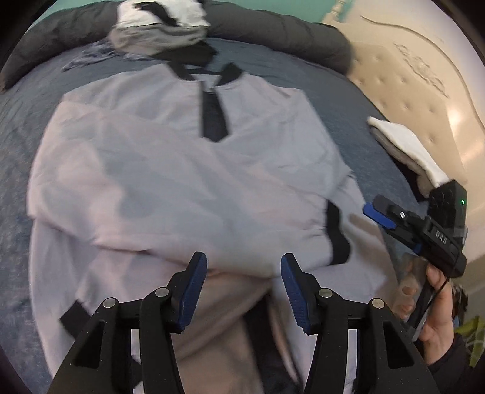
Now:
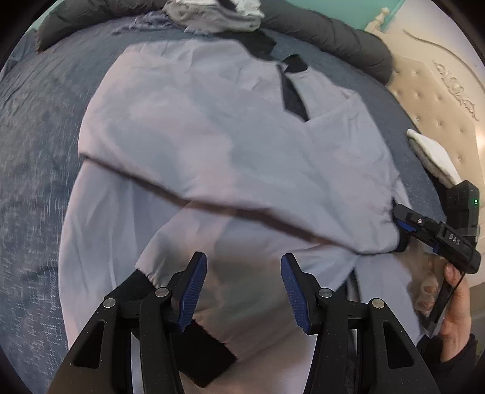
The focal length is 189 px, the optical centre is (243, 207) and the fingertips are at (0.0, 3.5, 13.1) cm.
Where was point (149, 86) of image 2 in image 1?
[71, 143]
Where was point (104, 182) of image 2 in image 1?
[48, 235]
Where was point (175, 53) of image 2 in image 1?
[102, 93]
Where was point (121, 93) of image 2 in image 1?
[52, 154]
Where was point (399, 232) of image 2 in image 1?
[334, 244]
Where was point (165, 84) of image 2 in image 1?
[83, 136]
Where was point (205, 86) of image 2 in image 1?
[118, 129]
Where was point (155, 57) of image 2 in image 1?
[82, 105]
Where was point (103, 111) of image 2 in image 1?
[40, 174]
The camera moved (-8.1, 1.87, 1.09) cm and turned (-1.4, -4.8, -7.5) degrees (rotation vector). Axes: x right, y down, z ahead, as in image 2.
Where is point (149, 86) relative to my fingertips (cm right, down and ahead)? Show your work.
Same point in image 1: (71, 143)
Lens distortion: too large to triangulate
Depth ≈ 15.1 cm
Right of the camera ≈ -10.0 cm
Down from the camera ≈ -12.8 cm
From the fingertips = (right, down, depth) − fingertips = (-10.0, -12.8, 15.1) − (0.0, 3.5, 13.1) = (-10.0, -16.3, 2.0) cm
Between the fingers? no
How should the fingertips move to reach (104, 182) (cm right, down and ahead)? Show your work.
Same point in image 1: (48, 235)
Lens distortion: too large to triangulate
Depth ≈ 11.8 cm
Right of the camera ≈ -11.0 cm
Down from the camera ≈ -2.0 cm
From the fingertips = (right, down, depth) − fingertips = (-11.0, -2.0, 11.8) − (0.0, 3.5, 13.1) = (-11.0, -5.5, -1.3) cm
Between the fingers? no
